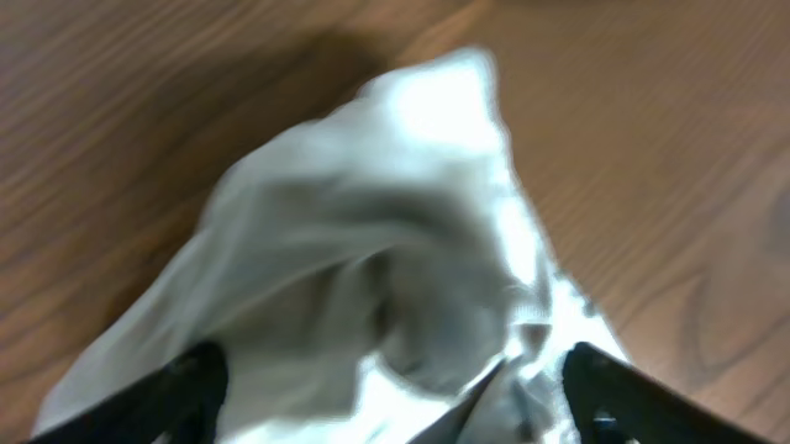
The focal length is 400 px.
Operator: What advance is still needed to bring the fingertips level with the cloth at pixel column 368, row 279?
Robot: 1.8 inches
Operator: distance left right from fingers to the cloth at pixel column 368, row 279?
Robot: left 0.4 inches
